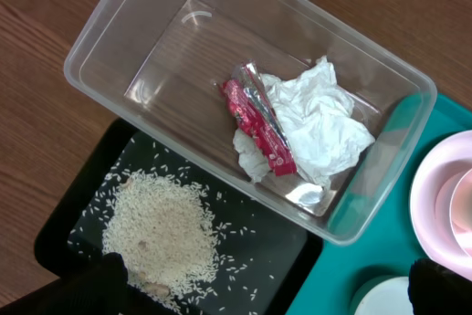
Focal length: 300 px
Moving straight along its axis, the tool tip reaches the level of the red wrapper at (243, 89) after 25.4 cm.
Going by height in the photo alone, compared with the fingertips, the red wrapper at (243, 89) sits higher.
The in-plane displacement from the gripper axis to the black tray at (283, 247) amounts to 1.7 cm to the right and 17.9 cm down.
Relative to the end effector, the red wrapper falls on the left.
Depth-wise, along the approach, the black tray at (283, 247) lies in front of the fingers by 21.2 cm.
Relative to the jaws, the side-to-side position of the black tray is 1.7 cm to the right.
